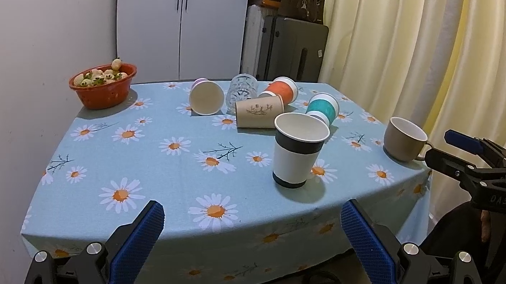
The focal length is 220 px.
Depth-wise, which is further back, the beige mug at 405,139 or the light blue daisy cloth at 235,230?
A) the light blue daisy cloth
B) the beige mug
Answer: B)
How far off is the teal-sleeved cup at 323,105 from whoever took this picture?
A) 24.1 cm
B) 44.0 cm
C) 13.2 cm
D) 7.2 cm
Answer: B)
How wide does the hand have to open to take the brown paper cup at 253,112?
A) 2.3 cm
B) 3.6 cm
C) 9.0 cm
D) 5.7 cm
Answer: D)
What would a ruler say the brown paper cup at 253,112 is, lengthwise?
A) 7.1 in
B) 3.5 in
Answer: B)
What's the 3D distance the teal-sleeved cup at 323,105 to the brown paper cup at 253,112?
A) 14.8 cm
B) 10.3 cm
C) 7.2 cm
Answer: A)
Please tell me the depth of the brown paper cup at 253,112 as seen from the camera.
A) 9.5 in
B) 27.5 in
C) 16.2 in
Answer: C)
